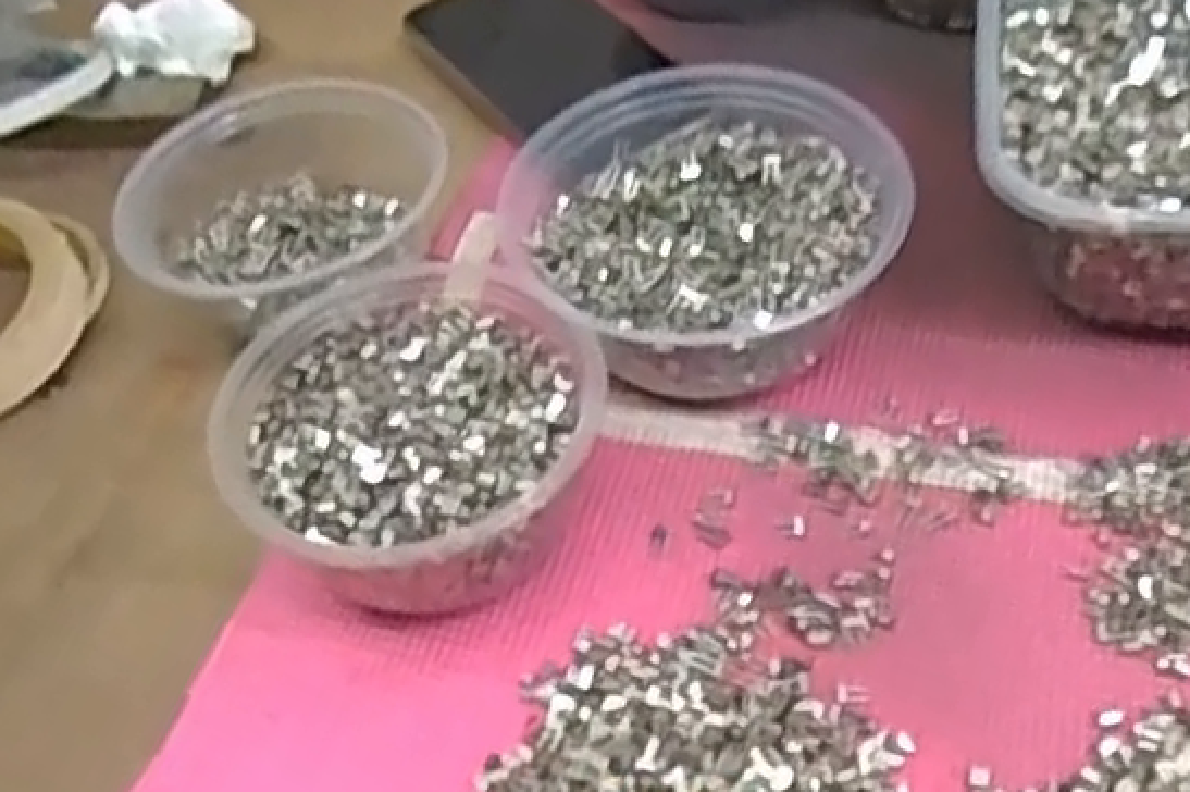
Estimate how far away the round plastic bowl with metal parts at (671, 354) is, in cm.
50.7
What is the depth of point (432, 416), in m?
0.43
